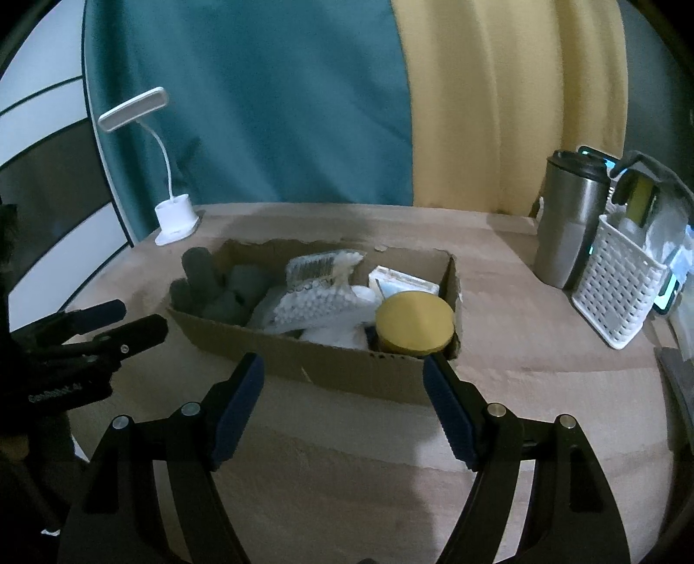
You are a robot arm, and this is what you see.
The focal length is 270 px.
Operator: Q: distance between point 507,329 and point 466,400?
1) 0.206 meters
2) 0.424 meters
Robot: 1)
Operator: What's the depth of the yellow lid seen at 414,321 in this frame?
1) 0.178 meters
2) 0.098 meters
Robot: 1)
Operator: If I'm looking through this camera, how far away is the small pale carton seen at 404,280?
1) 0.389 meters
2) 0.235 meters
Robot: 2)
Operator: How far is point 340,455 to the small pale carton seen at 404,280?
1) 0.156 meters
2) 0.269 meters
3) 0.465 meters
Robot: 1)
